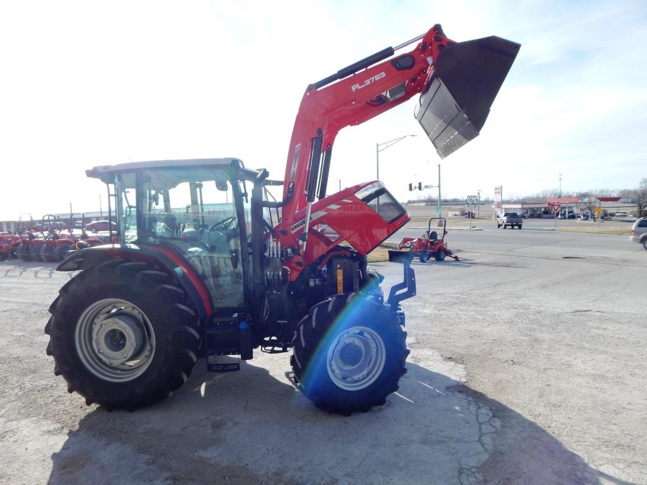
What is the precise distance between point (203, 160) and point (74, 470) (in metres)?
2.91

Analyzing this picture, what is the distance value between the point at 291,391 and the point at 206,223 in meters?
2.04

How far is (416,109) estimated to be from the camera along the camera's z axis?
19.3 ft

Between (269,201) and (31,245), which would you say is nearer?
(269,201)

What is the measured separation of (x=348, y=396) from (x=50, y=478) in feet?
7.97

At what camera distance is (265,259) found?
15.8 ft

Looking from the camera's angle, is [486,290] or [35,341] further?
[486,290]

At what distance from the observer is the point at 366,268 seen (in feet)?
17.4

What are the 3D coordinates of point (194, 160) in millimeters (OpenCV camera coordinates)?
(-1318, -839, 4469)

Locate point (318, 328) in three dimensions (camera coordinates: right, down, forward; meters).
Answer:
(-0.04, 0.81, 4.10)

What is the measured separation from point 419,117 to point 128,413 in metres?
4.86

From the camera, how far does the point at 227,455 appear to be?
350 cm

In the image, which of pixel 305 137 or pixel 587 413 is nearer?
pixel 587 413

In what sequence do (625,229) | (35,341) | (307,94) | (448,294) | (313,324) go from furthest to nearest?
1. (625,229)
2. (448,294)
3. (35,341)
4. (307,94)
5. (313,324)

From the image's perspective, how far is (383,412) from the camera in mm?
4199

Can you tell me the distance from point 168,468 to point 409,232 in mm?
39400

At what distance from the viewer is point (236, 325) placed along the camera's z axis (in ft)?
14.6

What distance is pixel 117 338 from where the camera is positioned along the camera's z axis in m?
4.39

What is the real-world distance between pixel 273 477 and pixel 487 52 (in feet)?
14.9

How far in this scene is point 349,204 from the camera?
4.94m

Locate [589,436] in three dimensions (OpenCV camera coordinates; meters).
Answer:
(2.29, 1.67, 3.76)

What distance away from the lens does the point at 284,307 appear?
4.71 m

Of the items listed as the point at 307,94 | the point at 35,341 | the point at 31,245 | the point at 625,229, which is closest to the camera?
the point at 307,94
